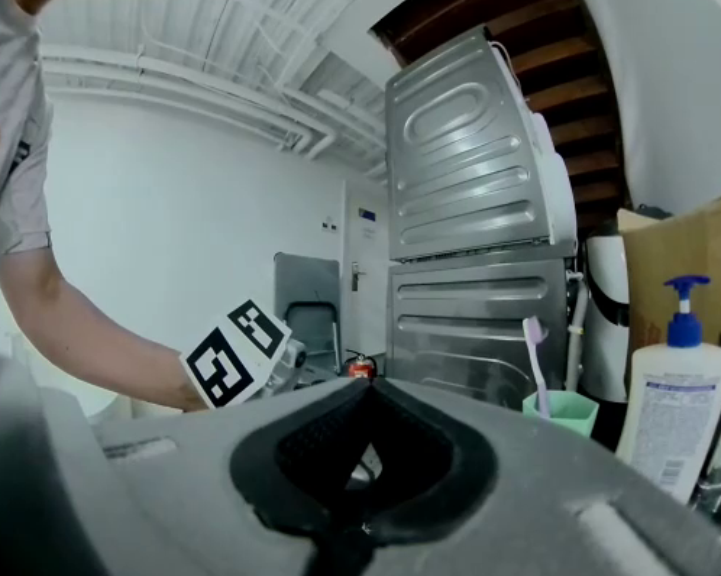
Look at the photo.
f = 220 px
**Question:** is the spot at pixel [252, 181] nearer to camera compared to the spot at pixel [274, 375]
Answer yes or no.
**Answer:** no

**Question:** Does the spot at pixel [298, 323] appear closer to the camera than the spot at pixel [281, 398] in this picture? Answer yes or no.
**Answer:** no

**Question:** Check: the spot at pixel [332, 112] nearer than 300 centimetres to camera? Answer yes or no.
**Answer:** yes

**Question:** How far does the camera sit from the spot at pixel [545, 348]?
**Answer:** 38 centimetres

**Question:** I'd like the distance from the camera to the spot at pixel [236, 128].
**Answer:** 163 centimetres

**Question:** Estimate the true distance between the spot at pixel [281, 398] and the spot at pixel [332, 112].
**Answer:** 220 centimetres

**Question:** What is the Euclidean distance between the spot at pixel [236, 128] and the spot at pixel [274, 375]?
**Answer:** 243 centimetres

